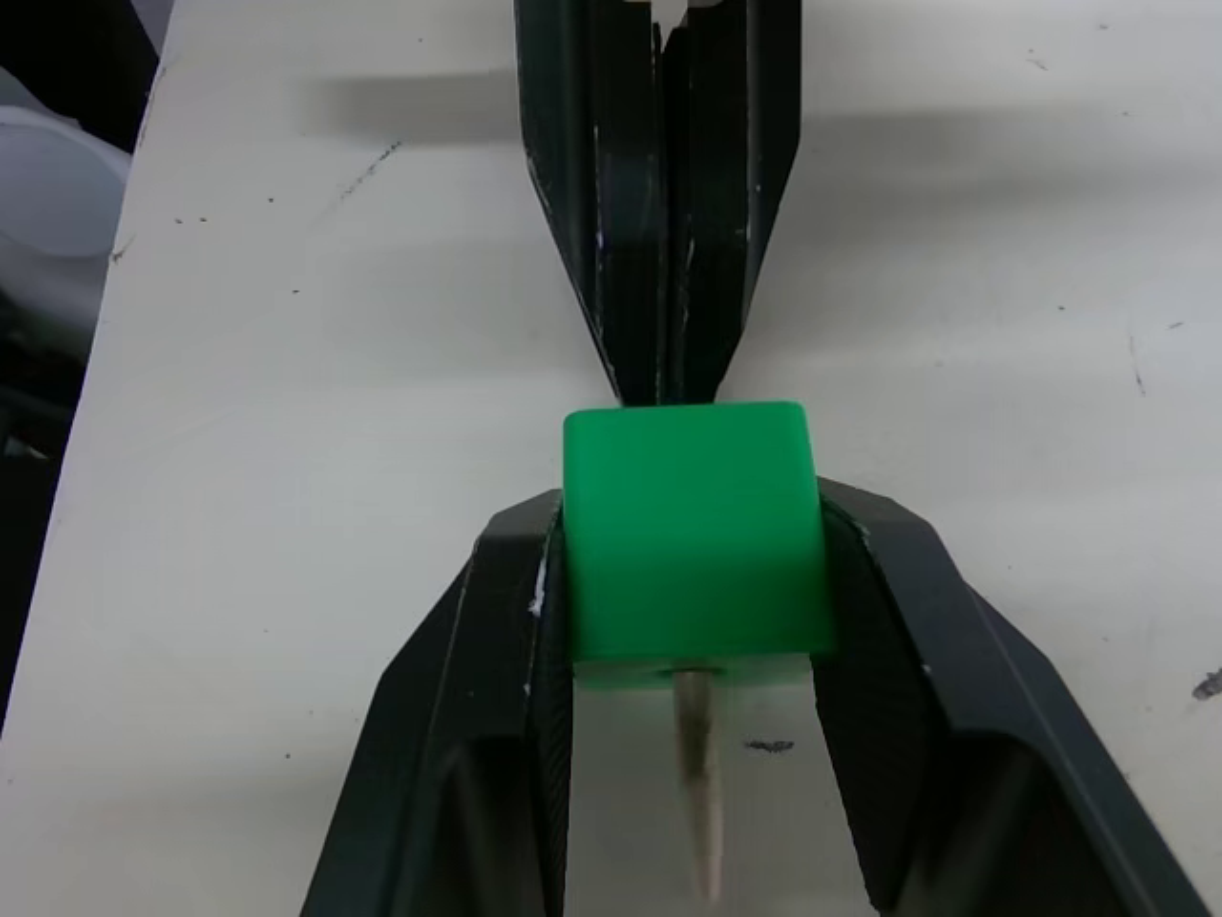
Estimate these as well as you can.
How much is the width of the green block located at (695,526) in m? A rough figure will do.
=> 0.03
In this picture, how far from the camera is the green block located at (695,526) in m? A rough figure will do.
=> 0.08
